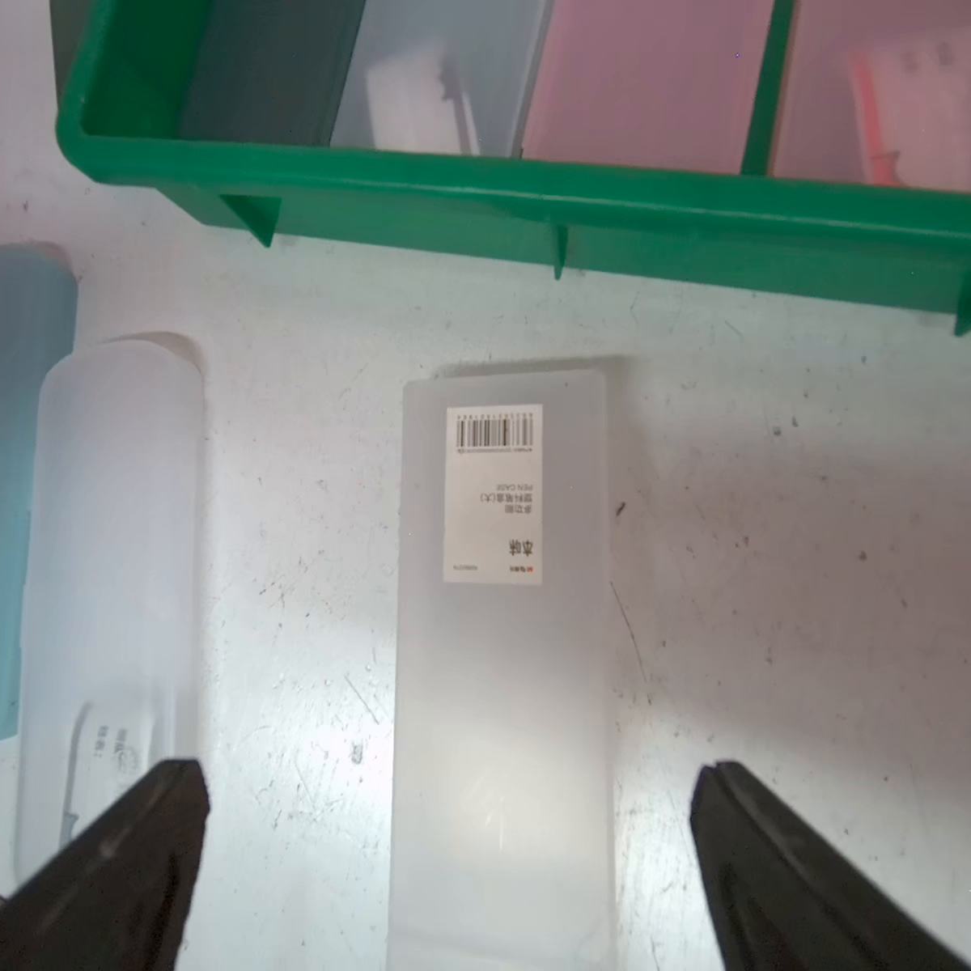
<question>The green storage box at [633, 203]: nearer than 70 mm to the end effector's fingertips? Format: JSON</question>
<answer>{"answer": false}</answer>
